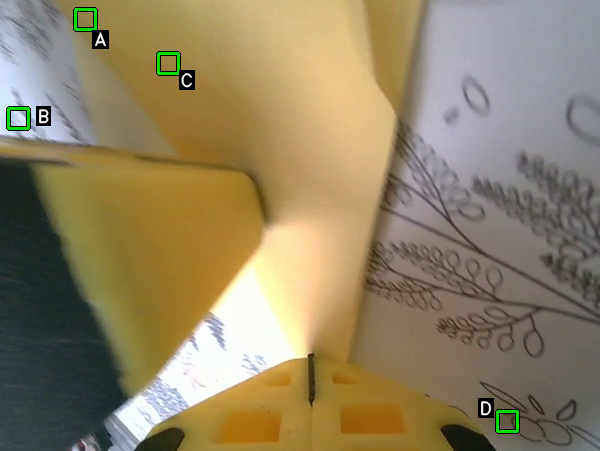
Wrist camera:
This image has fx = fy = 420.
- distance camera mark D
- 70 millimeters
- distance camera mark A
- 99 millimeters
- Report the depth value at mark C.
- 86 millimeters
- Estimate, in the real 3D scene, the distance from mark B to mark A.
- 84 millimeters
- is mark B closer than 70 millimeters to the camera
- no
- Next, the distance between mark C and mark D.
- 94 millimeters
